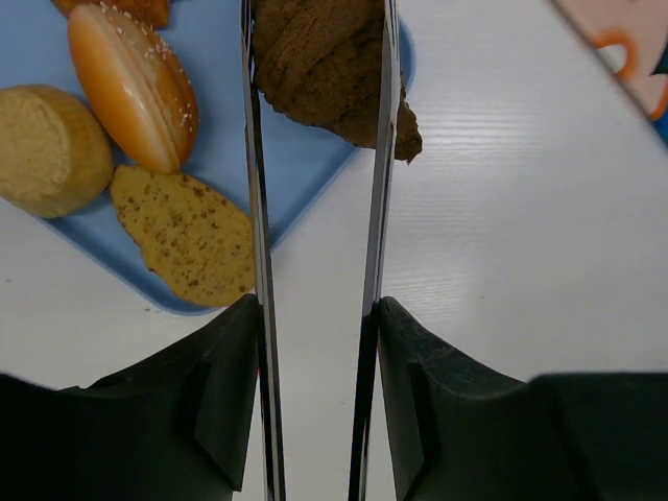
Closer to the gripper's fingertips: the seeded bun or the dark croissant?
the dark croissant

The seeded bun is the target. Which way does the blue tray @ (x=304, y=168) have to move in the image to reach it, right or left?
left

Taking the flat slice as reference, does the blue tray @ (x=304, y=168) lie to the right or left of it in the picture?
right

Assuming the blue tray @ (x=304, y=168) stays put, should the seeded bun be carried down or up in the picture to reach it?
down

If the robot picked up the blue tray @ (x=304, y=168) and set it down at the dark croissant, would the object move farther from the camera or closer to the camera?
closer

